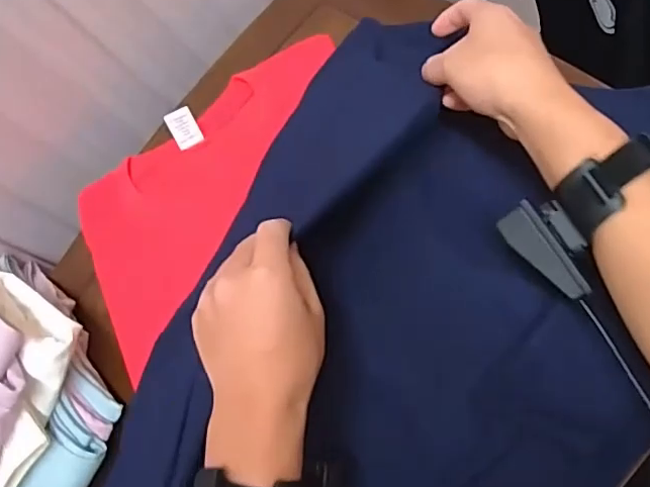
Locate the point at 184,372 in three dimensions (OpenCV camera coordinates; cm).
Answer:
(-11.0, 9.7, 46.9)

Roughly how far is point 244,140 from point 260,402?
0.27m

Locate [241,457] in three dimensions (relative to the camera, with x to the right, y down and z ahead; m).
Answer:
(-0.048, 0.115, 0.326)

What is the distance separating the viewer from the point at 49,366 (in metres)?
0.47

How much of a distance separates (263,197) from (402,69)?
0.14 metres

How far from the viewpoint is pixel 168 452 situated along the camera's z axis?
1.492 ft

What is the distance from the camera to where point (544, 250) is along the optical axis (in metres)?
0.35

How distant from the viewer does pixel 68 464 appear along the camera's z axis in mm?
474

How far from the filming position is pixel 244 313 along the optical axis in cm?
34.4

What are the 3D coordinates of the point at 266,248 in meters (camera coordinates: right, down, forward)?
(-0.034, 0.003, 0.363)

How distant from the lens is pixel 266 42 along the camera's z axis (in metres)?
0.60

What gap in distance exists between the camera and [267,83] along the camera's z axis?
0.56m

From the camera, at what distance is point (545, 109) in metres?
0.34

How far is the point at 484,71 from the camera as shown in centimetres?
36.2
